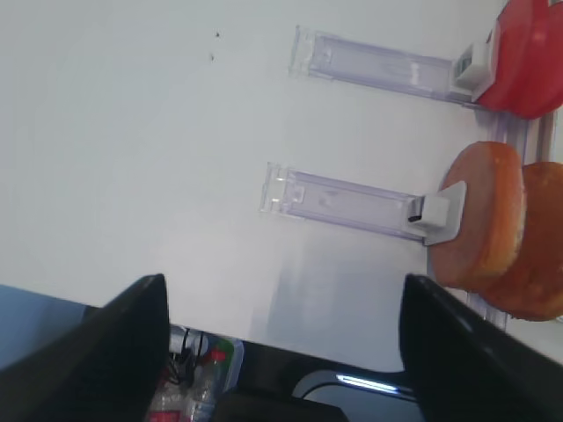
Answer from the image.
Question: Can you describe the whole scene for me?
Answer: The camera looks down on a plain white surface that is almost empty. Along the right side are rounded red and orange parts with small white blocks and clear plastic strips, probably belonging to the gripper. Past the lower edge of the surface there are dark, shiny shapes and some jumbled small items.

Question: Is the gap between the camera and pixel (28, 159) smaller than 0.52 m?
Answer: yes

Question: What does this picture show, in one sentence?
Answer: It shows a mostly empty white surface seen from above, with red and orange gripper parts and clear plastic strips at the right and some dark clutter below the surface's edge.

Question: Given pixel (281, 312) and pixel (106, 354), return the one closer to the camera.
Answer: pixel (106, 354)

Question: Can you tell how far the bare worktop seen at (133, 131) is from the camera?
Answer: 0.33 m

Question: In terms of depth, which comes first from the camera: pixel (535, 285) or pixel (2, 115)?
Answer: pixel (535, 285)

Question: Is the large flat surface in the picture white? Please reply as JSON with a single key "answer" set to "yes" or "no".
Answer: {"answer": "yes"}

